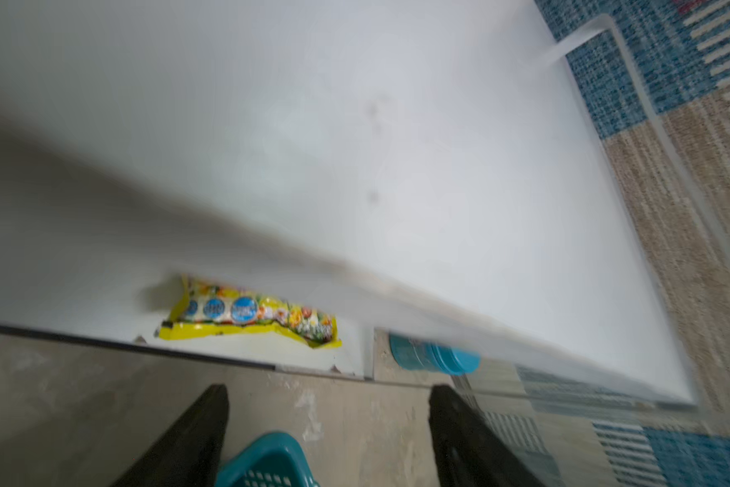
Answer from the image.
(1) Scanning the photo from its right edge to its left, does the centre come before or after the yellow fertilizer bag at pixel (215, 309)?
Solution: Before
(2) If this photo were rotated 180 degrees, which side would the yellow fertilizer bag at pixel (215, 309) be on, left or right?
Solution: Right
